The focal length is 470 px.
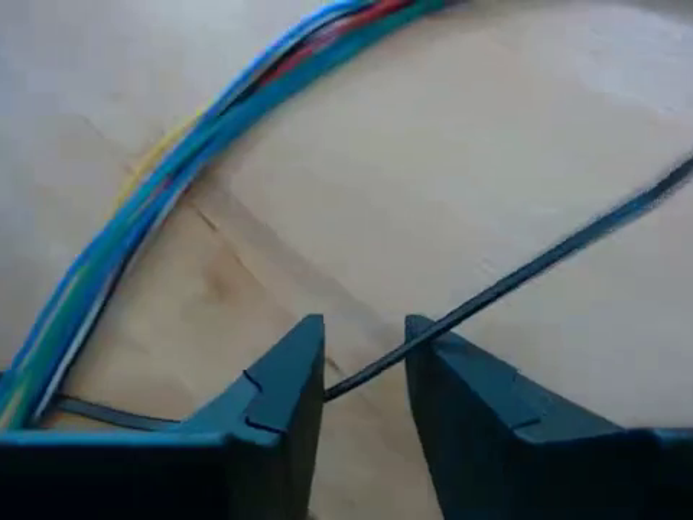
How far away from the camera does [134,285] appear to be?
0.153 m

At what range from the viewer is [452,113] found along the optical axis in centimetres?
12.8

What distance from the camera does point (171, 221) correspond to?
15.1cm

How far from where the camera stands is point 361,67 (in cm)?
14.0

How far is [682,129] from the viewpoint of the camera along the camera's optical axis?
0.112m

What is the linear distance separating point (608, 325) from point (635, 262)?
0.016 meters

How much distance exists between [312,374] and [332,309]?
0.046 meters

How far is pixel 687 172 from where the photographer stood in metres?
0.111

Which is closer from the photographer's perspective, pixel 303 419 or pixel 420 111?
pixel 303 419

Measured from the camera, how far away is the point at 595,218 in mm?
113

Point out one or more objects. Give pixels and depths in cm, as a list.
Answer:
- ziptie (566, 244): 11.5 cm

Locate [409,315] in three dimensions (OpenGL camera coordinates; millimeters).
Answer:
(15, -13, -110)

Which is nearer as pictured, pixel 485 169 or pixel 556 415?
pixel 556 415

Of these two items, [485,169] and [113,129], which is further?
[113,129]

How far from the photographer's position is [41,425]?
14.7cm

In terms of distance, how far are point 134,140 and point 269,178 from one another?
0.069 meters

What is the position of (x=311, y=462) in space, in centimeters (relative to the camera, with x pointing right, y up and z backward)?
(-0.6, -3.5, -8.2)

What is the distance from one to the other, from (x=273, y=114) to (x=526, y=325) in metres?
0.097
